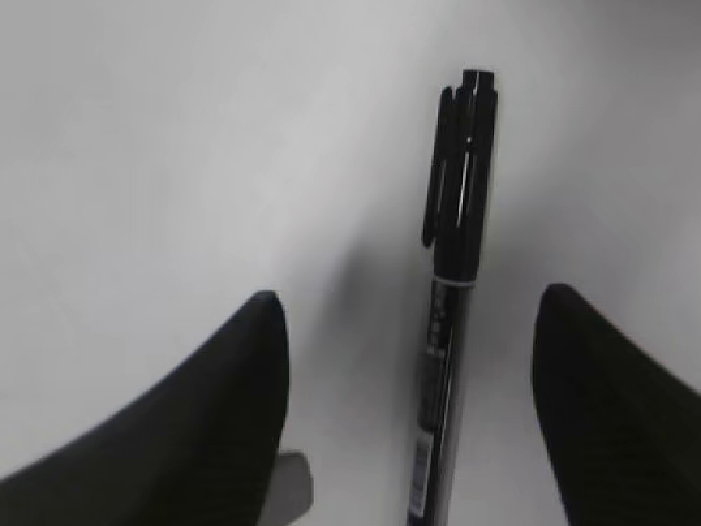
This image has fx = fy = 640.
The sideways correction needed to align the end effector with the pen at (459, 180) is 0.012 meters to the right.
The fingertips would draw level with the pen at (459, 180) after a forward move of 0.041 meters.
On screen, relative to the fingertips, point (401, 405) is lower.
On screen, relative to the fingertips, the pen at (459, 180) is higher.
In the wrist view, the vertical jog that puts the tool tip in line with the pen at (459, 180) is 0.016 meters up.
